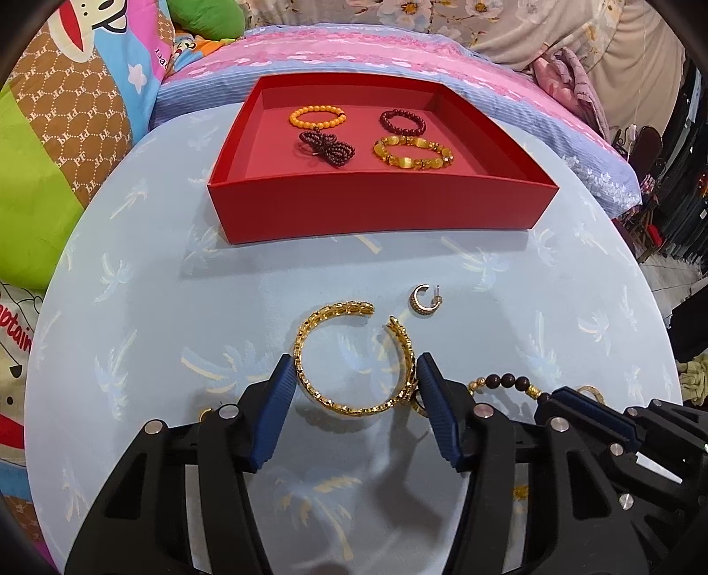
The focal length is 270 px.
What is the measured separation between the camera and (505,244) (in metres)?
0.187

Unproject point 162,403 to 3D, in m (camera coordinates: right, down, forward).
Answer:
(-0.102, 0.062, 0.108)

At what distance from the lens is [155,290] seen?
141 millimetres

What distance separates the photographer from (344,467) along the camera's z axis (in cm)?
10.6

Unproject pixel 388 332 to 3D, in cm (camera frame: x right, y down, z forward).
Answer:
(1.9, 2.4, 14.4)

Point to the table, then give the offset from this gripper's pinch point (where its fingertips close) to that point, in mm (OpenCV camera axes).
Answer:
[531, 309], offset (122, -19, 28)

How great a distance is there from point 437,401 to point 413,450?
0.043 meters

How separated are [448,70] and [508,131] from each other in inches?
9.30

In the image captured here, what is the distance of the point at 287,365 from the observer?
110 millimetres

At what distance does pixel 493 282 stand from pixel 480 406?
4.48 inches

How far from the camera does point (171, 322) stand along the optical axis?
133 millimetres

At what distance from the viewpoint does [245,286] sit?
0.150 m

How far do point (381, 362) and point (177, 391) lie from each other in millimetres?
110

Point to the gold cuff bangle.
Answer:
(354, 354)

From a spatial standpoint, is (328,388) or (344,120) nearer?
(328,388)

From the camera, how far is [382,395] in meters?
0.126

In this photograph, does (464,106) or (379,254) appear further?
(464,106)

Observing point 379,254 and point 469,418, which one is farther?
point 379,254

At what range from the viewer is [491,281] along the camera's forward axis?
168mm
